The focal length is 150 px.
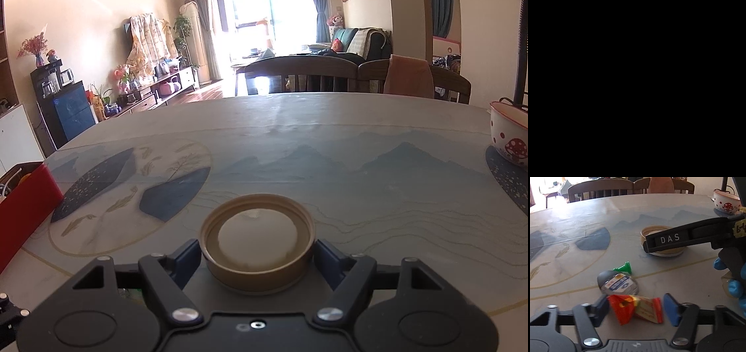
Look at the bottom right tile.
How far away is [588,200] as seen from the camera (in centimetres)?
52.3

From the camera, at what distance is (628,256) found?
0.785 feet

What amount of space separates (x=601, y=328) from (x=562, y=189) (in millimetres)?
2454

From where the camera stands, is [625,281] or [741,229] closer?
[741,229]

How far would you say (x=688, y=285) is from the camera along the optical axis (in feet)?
0.623

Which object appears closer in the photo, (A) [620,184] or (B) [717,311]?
(B) [717,311]

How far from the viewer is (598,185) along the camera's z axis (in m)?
0.894

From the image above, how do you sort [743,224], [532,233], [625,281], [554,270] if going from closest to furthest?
[743,224] → [625,281] → [554,270] → [532,233]

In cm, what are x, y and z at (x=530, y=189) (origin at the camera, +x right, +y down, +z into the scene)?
(-310.9, -216.6, 319.6)

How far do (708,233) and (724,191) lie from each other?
0.648m

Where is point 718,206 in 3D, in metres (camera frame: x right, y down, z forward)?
(0.280, -0.199, 0.447)

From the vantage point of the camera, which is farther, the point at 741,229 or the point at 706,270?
the point at 706,270

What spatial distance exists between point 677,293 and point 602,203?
1.416ft

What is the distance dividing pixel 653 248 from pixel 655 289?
5.9 centimetres

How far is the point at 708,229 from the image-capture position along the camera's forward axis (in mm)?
116

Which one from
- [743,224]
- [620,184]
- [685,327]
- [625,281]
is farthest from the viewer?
[620,184]

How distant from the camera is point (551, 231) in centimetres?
31.9

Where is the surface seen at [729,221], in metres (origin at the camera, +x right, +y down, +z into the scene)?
(0.078, -0.037, 0.109)

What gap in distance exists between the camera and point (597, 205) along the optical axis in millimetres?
461

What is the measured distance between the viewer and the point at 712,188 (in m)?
0.847

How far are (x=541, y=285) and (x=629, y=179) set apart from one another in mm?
2001

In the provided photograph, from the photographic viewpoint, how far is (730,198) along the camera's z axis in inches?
15.54

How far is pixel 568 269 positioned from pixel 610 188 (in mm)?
872
